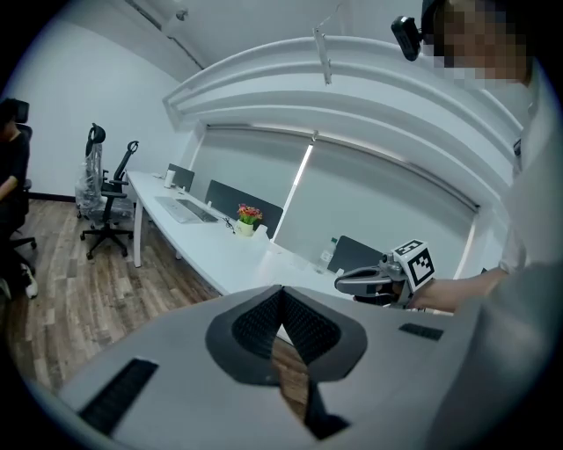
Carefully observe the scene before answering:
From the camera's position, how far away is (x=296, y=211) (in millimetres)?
1173

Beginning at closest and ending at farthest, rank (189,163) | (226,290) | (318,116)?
(226,290)
(318,116)
(189,163)

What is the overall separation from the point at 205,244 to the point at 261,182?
3.082 ft

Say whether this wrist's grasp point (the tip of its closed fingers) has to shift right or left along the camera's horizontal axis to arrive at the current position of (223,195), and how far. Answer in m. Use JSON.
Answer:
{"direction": "left", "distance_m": 0.514}

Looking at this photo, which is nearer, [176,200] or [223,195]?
[176,200]

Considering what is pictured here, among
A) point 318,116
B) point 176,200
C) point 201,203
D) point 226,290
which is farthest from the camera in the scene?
point 201,203

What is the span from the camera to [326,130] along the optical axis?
3.363 feet

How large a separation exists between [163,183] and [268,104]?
4.909ft

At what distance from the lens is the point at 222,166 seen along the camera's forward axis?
5.016ft

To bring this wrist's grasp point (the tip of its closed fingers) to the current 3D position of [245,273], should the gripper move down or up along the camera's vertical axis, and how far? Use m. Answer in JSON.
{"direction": "down", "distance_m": 0.136}

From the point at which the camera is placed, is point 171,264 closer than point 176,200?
No

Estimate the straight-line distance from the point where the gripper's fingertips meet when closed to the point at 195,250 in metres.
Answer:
0.481

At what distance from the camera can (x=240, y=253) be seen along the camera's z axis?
0.593 meters

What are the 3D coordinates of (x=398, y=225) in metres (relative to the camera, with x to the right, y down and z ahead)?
(0.918, 0.024, 0.854)

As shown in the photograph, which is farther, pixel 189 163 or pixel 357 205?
pixel 189 163

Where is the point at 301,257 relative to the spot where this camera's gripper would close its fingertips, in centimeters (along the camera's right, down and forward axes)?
(10.3, 15.1, 63.2)

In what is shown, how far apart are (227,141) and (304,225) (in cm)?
149.0

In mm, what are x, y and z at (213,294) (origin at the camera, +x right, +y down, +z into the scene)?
(-661, 702, 1107)

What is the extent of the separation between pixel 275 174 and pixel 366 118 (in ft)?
3.052

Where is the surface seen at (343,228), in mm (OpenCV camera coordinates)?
(500, 54, 1021)

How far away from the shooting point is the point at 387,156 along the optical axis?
0.865 m

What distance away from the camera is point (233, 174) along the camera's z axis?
144.9 cm

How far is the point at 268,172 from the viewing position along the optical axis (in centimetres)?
128.5

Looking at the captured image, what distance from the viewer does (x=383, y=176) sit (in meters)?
0.903

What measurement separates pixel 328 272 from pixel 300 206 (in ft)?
1.995

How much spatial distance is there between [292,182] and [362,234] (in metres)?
0.755

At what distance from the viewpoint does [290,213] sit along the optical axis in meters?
1.194
